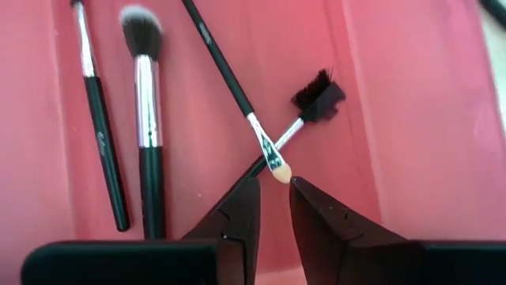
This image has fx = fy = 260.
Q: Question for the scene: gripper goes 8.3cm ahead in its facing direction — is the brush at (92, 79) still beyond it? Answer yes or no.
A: No.
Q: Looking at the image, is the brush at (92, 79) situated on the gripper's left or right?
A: left
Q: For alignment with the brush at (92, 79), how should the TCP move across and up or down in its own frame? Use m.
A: You'd move 0.096m left and 0.042m up.
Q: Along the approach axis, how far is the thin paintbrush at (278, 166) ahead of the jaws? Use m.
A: I'd say 0.024m.
